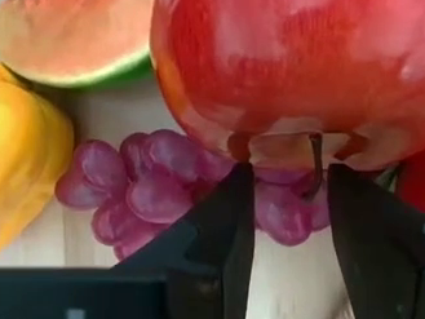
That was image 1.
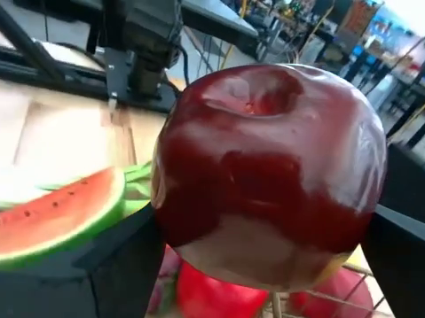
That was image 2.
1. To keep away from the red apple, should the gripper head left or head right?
left
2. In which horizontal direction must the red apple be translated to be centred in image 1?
left
